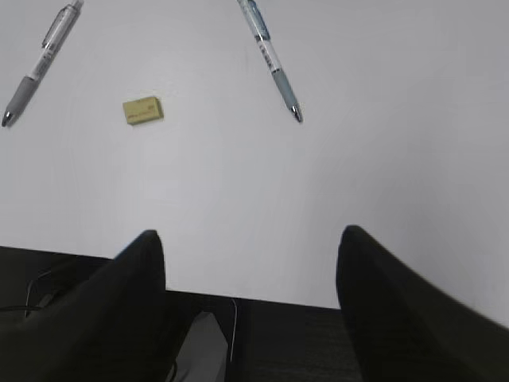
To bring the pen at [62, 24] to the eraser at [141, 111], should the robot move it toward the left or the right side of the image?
right

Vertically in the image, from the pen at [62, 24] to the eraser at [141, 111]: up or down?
down

